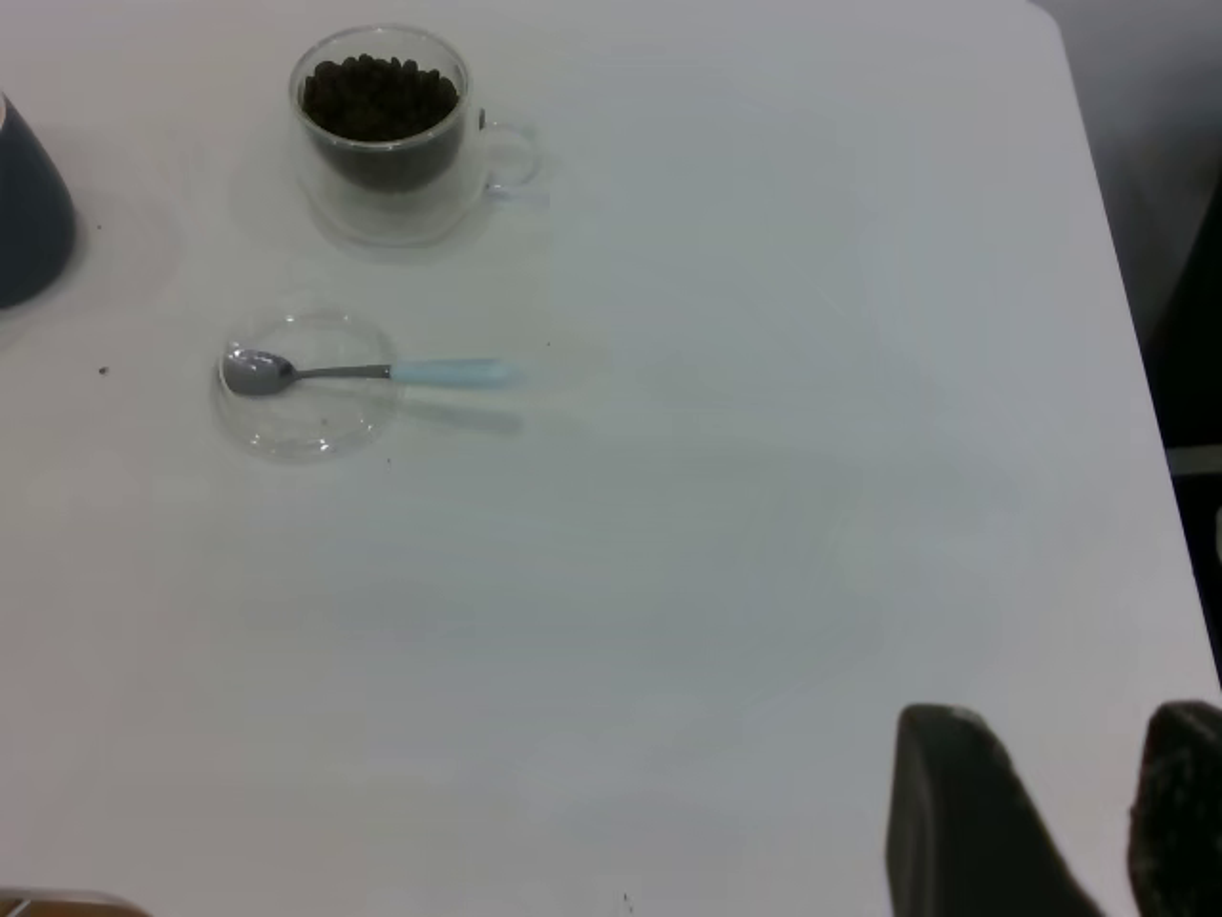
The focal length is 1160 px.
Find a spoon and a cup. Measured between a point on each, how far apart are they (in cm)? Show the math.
Spoon: at (252, 373), depth ≈ 55.6 cm
Cup: at (396, 191), depth ≈ 58.5 cm
Gap in the image plane ≈ 11.3 cm
Depth gap = 58.5 - 55.6 = 2.9 cm
Distance = √(gap in the image plane² + depth gap²) = √(11.3² + 2.9²) = 11.7 cm
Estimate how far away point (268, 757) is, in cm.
46.8
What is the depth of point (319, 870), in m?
0.447
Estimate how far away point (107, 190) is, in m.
0.625
